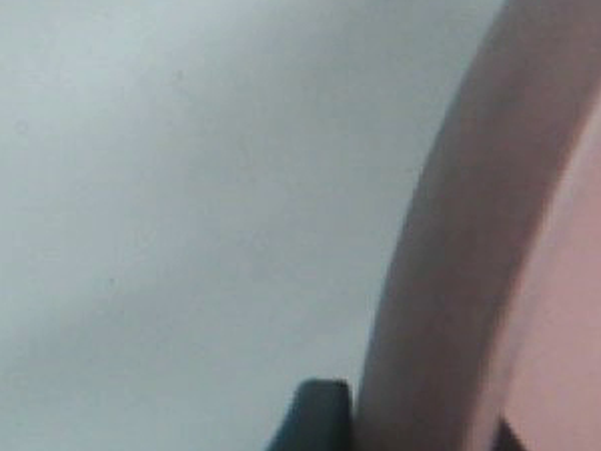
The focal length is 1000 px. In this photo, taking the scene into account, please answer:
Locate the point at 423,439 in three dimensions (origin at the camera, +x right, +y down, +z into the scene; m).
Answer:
(0.011, 0.018, 0.086)

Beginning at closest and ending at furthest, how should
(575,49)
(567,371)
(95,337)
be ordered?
1. (575,49)
2. (567,371)
3. (95,337)

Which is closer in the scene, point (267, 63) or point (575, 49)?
point (575, 49)

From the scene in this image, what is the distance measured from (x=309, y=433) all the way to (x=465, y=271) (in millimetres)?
27

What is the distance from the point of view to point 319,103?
0.918 feet

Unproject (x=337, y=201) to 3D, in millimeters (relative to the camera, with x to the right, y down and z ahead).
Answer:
(11, -7, 291)

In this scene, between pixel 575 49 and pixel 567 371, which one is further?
pixel 567 371

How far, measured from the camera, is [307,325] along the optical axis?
0.960 ft

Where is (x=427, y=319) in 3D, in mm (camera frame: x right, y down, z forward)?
(11, 8, 88)

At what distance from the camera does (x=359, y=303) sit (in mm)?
304

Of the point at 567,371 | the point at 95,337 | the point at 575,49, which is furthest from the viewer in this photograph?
the point at 95,337

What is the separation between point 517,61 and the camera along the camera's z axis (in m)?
0.09

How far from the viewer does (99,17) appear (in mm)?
236

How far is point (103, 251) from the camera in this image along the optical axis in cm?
24.9

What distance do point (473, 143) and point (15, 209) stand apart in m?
0.17

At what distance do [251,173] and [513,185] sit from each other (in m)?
0.19

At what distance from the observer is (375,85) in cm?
29.1

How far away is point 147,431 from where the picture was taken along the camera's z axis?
26.7cm

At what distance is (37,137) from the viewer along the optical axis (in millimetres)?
233

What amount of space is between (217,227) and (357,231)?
0.163 ft

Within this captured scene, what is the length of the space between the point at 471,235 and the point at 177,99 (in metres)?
0.18

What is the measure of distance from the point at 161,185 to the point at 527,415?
148 mm
